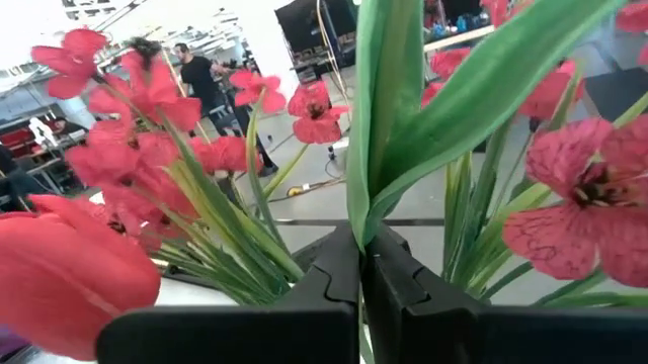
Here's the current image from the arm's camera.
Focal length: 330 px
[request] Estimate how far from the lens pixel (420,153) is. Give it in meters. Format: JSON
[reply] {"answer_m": 0.098}
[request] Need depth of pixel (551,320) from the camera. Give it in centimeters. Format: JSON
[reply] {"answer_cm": 3.4}
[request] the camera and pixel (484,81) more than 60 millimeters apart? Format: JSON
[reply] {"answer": true}
